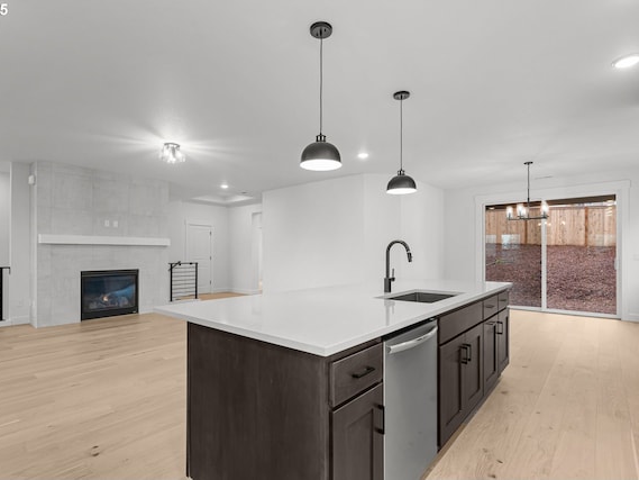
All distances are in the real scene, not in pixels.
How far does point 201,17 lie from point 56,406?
116 inches

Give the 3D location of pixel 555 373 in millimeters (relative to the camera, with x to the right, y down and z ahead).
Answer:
(2279, 1292, 3458)

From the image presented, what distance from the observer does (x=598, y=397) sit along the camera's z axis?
2.92 metres

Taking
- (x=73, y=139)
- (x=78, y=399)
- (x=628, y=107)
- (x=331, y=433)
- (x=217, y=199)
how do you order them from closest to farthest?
(x=331, y=433) → (x=78, y=399) → (x=628, y=107) → (x=73, y=139) → (x=217, y=199)

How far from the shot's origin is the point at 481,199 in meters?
7.47

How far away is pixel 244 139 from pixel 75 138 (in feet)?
6.74

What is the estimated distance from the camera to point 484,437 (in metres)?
2.30

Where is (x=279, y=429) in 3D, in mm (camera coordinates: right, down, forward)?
(-158, 739, 1379)

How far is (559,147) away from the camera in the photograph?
4.70 meters

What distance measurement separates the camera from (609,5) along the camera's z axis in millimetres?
1974

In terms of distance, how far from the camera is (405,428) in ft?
5.48

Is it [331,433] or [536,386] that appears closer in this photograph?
[331,433]

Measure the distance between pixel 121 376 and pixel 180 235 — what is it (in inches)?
260

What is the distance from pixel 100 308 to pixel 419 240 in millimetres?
5974

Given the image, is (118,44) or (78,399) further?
(78,399)

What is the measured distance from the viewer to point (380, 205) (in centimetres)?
640

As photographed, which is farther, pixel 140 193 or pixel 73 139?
pixel 140 193

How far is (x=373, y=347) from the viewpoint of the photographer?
4.83 feet

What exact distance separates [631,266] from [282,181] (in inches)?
242

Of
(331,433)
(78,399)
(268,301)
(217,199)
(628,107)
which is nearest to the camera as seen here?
(331,433)

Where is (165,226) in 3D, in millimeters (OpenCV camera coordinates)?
(-3038, -266, 6965)

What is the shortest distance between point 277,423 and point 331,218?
5476 mm

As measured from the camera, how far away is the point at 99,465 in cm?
196
